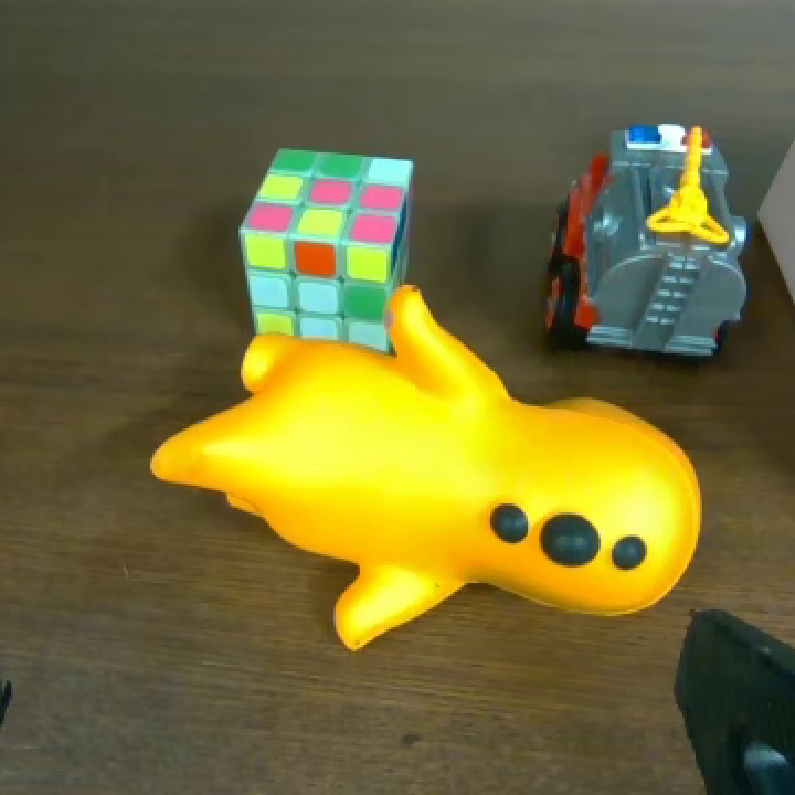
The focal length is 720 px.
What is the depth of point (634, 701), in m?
0.20
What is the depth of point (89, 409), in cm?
27.6
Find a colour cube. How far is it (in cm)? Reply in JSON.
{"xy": [327, 219], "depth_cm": 25.8}
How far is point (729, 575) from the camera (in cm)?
22.6
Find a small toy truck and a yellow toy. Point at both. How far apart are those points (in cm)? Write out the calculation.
Small toy truck: at (645, 277), depth ≈ 23.2 cm
Yellow toy: at (444, 484), depth ≈ 18.7 cm
Gap across the image ≈ 9.5 cm
Depth gap = 23.2 − 18.7 = 4.5 cm
Straight-line distance = √(gap across the image² + depth gap²) = √(9.5² + 4.5²) = 10.5 cm
